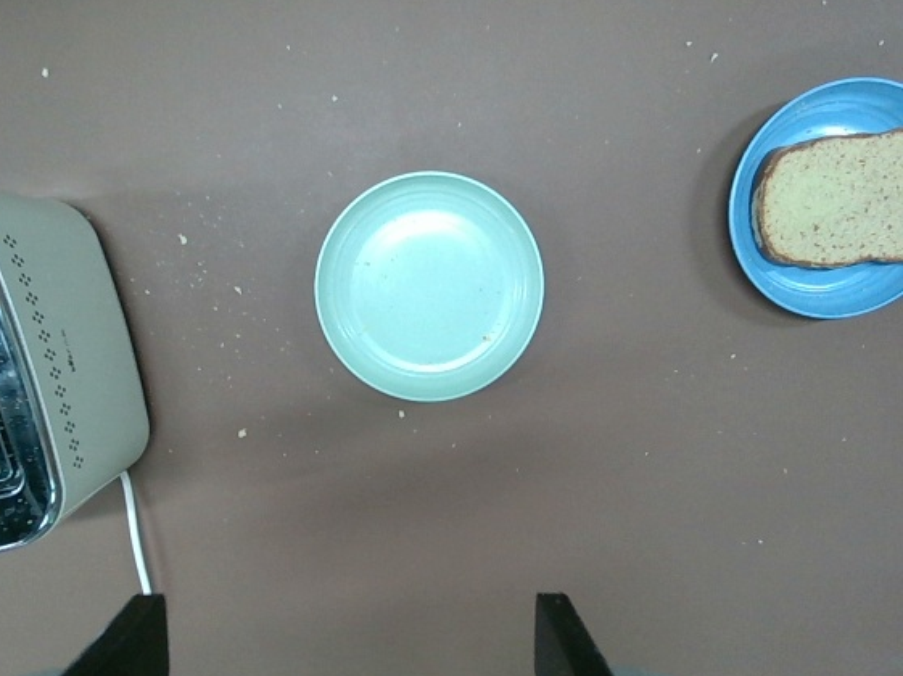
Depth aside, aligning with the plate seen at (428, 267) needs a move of 4.2 cm right and 11.9 cm up.
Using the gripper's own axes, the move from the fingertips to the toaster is 23.7 cm left, 1.4 cm up and 23.7 cm forward.
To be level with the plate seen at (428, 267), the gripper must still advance 40.3 cm.
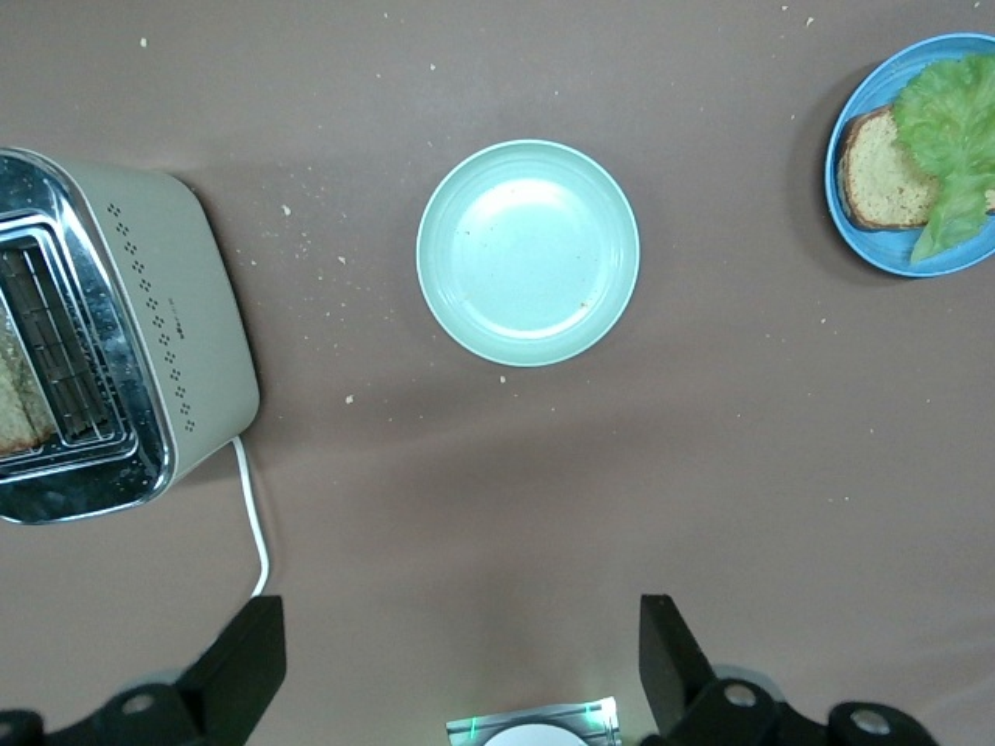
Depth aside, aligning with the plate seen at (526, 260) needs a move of 3.2 cm right and 13.7 cm up.
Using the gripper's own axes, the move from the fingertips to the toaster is 24.0 cm left, 4.3 cm up and 24.1 cm forward.
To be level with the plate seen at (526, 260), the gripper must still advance 40.3 cm.
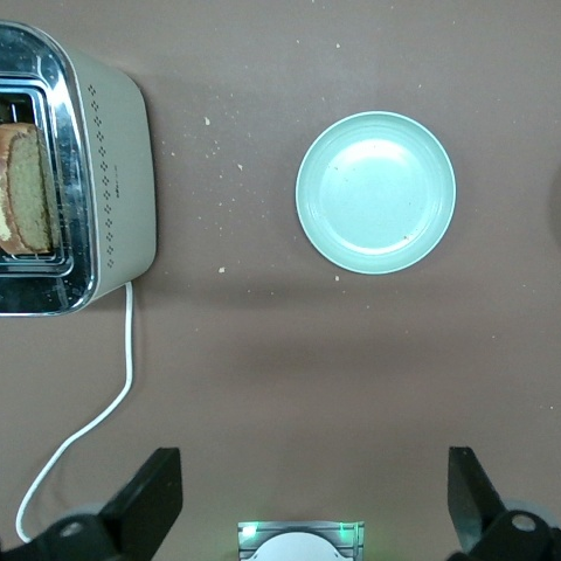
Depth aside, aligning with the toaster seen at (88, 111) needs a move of 21.5 cm left and 19.4 cm up.
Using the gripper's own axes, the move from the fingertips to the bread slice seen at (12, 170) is 24.5 cm left, 13.5 cm up and 19.2 cm forward.
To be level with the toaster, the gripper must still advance 24.7 cm.
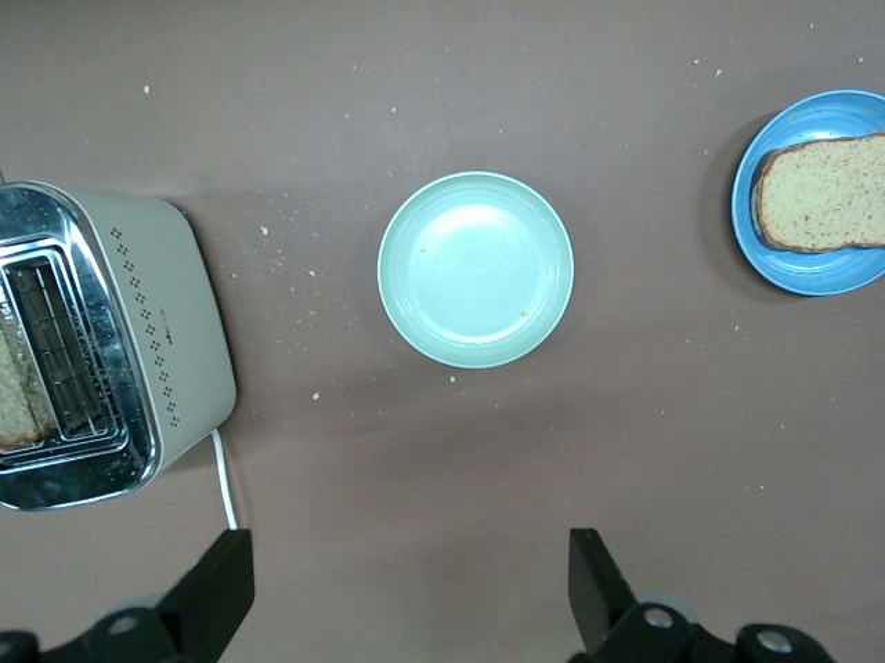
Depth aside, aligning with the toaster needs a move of 23.7 cm left and 1.5 cm up.
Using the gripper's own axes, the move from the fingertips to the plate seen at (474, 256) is 3.9 cm right, 11.2 cm up and 40.5 cm forward.
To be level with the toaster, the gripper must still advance 23.8 cm.
